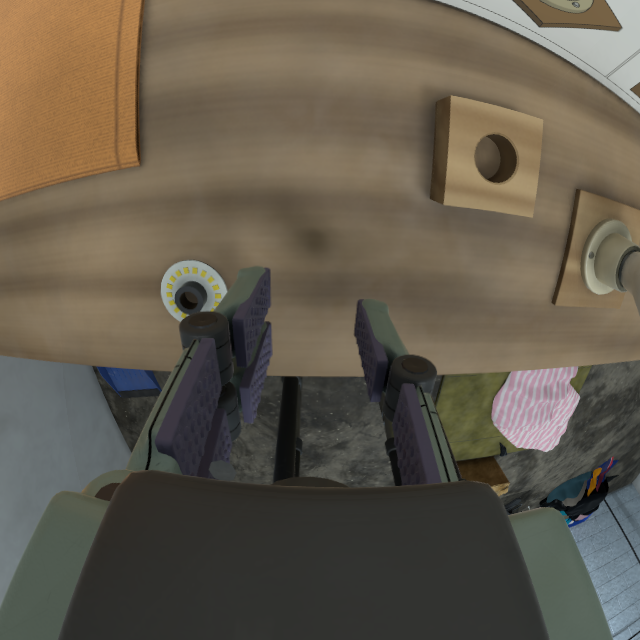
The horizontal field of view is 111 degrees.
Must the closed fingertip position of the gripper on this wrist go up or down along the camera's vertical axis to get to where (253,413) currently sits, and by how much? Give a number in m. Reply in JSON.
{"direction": "down", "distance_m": 0.028}

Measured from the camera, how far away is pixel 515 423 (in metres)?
1.291

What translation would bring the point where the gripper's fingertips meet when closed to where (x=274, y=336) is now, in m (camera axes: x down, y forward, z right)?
(0.005, 0.090, -0.028)

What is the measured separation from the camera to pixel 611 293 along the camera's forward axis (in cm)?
20.2

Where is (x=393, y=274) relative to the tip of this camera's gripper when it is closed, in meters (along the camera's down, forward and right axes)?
(-0.035, 0.070, 0.049)

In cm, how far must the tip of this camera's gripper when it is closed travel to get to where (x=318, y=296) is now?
8.0

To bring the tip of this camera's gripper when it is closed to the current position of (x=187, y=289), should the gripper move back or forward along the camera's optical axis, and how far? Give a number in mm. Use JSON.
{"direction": "forward", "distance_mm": 61}

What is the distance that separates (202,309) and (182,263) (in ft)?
0.111

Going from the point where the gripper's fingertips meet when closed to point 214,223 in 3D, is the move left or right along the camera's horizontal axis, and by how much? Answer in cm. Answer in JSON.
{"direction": "left", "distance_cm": 6.1}

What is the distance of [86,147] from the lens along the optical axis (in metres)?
0.153

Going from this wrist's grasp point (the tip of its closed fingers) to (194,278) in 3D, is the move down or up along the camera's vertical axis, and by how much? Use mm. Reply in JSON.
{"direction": "up", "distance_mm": 33}

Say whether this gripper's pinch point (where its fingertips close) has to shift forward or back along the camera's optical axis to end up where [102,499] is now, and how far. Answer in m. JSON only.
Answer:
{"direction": "back", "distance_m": 0.095}

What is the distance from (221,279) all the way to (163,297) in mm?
45

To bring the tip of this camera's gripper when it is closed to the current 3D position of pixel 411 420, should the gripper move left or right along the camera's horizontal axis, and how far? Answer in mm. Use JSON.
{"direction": "right", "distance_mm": 26}

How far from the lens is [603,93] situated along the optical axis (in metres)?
0.133

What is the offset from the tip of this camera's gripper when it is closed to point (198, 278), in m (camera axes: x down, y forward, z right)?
(-0.033, 0.068, -0.075)

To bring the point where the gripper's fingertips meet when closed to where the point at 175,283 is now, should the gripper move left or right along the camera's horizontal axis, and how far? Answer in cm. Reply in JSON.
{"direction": "left", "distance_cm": 9.2}

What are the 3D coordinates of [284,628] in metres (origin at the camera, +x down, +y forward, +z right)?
(0.017, 0.012, -0.002)

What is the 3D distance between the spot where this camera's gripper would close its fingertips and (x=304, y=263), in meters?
0.078

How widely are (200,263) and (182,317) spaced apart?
0.138 feet
